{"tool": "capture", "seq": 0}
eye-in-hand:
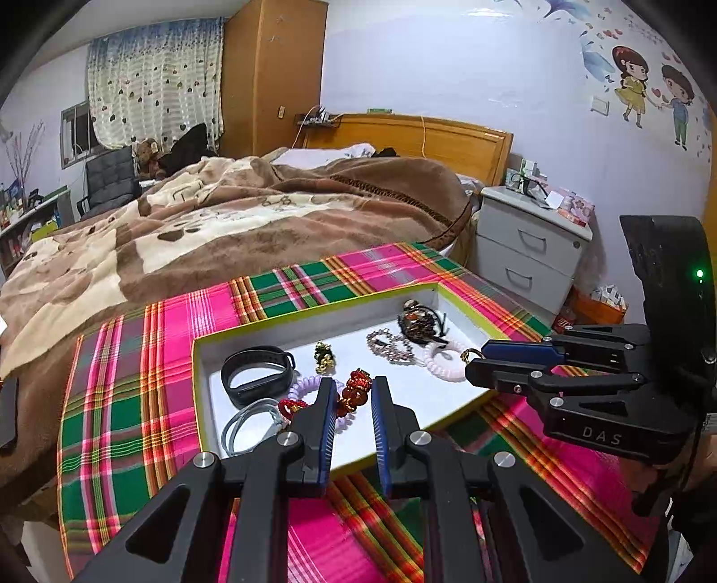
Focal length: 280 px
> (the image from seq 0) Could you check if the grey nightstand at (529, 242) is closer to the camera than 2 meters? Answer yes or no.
yes
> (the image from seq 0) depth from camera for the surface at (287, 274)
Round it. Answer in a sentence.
Seen from the camera, the surface at (287, 274) lies at a depth of 0.38 meters.
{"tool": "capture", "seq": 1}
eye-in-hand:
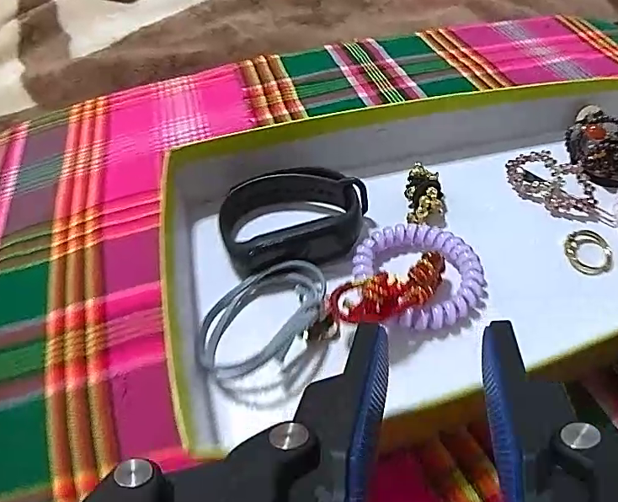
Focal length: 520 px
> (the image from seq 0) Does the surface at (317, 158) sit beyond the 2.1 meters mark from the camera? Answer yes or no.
no
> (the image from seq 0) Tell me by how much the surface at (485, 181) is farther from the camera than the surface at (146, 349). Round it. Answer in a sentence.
With the surface at (146, 349) set to zero depth, the surface at (485, 181) sits at 0.82 meters.
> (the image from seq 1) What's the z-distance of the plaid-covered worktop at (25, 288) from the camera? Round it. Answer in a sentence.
The plaid-covered worktop at (25, 288) lies at roughly 0.23 meters from the camera.
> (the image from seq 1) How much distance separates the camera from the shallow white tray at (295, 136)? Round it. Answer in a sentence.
The picture puts the shallow white tray at (295, 136) at a depth of 0.25 meters.
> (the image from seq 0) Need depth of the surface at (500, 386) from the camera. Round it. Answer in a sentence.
From the look of it, the surface at (500, 386) is 0.14 meters from the camera.
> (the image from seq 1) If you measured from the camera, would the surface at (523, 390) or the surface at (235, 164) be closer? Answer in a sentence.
Of the surface at (523, 390) and the surface at (235, 164), the shallower in depth is the surface at (523, 390).
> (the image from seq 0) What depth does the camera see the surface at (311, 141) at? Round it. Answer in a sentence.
Measured from the camera, the surface at (311, 141) is 1.76 meters away.
